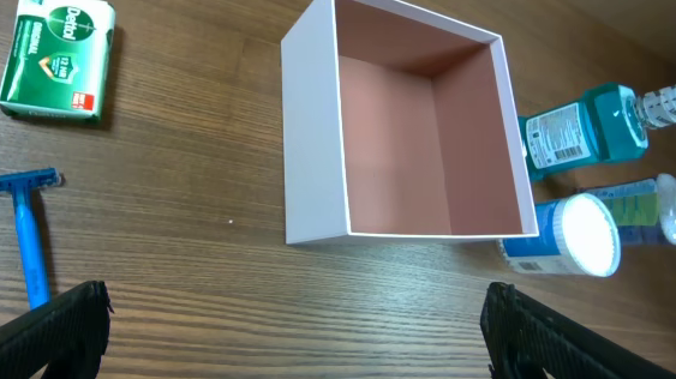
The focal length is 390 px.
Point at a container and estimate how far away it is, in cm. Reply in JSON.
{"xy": [575, 247], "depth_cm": 36.1}
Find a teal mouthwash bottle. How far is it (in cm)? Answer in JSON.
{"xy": [588, 132], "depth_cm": 38.2}
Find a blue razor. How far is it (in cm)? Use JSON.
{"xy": [17, 185], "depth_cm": 23.6}
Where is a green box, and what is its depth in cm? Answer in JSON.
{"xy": [52, 85], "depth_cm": 24.6}
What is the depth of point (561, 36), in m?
0.612
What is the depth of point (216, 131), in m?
0.316
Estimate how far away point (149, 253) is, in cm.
27.2
